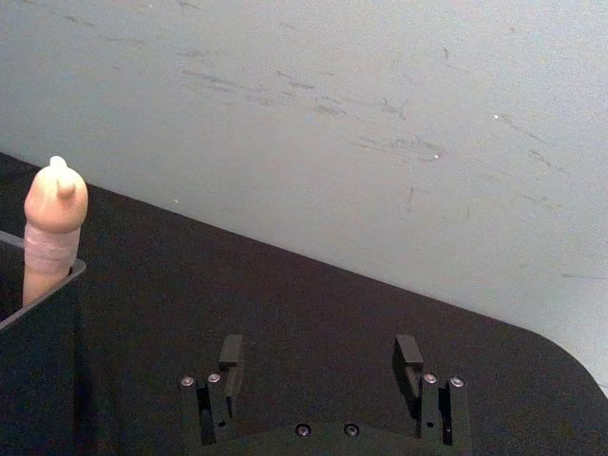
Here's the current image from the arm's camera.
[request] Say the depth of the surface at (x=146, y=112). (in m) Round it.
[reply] 0.40 metres, roughly.
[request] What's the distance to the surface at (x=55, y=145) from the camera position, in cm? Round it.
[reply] 44 centimetres from the camera.
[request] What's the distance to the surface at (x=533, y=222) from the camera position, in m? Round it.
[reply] Close to 0.38 metres.
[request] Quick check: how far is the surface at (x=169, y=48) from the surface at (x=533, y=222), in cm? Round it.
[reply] Somewhere around 41 centimetres.
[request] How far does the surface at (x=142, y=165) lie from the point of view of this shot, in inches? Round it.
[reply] Its depth is about 17 inches.
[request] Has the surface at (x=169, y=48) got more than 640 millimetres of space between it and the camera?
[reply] No.
